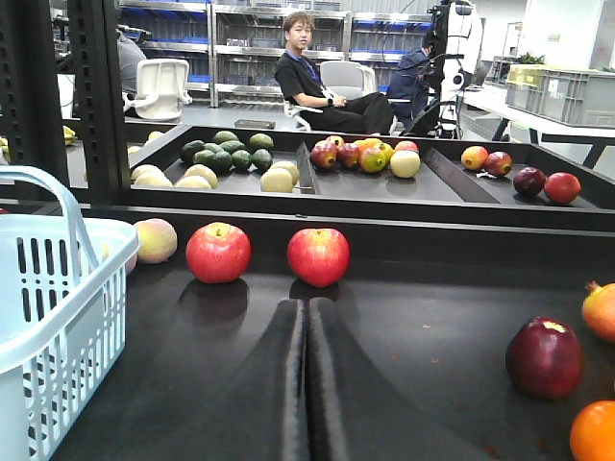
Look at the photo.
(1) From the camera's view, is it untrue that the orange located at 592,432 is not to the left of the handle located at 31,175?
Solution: No.
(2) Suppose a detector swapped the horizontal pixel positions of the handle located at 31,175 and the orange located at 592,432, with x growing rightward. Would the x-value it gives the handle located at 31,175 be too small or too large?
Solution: Too large.
